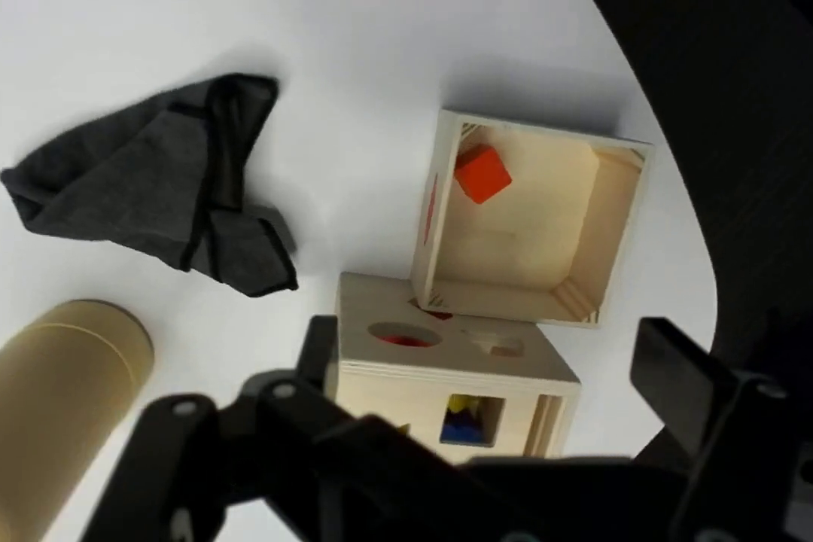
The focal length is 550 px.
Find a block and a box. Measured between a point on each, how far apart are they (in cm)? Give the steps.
Block: pixel (484, 175), depth: about 38.8 cm
Box: pixel (601, 218), depth: about 40.9 cm
Gap in the image plane: about 9.5 cm
Depth gap = 40.9 - 38.8 = 2.1 cm
Distance = sqrt(gap in the image plane^2 + depth gap^2) = sqrt(9.5^2 + 2.1^2) = 9.7 cm
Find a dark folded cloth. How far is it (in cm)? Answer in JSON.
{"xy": [143, 174], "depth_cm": 35.4}
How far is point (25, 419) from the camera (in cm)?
30.1
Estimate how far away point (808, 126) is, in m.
1.176
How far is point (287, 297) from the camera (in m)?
0.435
